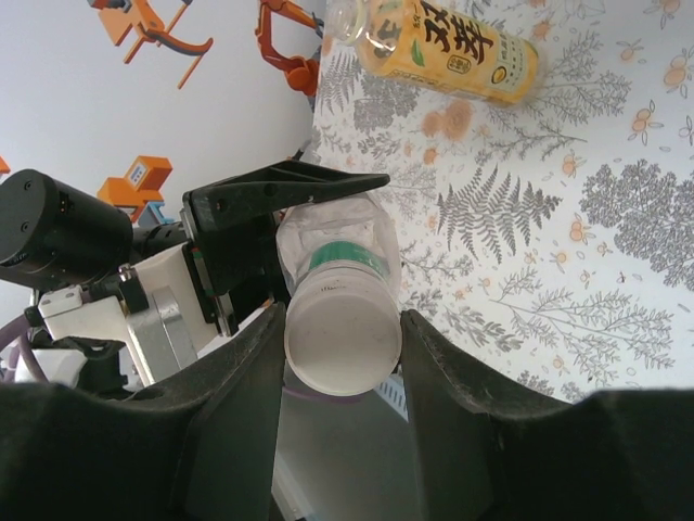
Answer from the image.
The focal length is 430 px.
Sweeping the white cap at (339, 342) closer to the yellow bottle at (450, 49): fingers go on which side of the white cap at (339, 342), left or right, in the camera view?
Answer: left
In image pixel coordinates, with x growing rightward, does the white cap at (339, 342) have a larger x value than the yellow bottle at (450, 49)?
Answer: no
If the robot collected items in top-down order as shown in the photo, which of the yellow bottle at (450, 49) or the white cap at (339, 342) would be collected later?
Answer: the white cap
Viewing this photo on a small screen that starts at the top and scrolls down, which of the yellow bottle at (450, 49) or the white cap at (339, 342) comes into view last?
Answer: the white cap
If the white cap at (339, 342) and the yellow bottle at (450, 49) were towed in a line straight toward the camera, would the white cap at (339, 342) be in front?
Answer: yes
